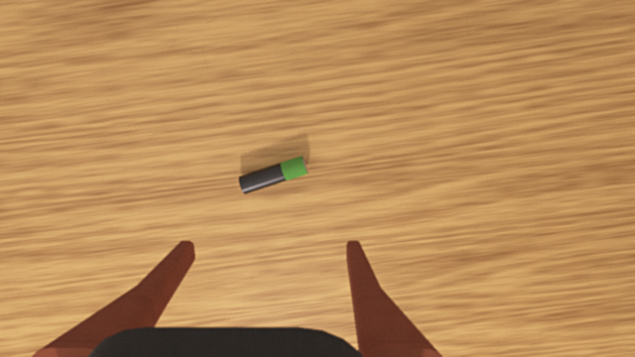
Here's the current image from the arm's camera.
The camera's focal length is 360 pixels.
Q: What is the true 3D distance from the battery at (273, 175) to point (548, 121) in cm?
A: I'd say 20.7 cm.
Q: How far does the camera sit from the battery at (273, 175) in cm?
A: 26.0 cm or so.
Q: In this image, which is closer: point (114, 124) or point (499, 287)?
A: Point (114, 124) is the nearer one.
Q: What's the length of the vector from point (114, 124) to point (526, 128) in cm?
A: 30.2 cm or so.
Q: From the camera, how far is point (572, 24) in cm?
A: Roughly 24.4 cm.
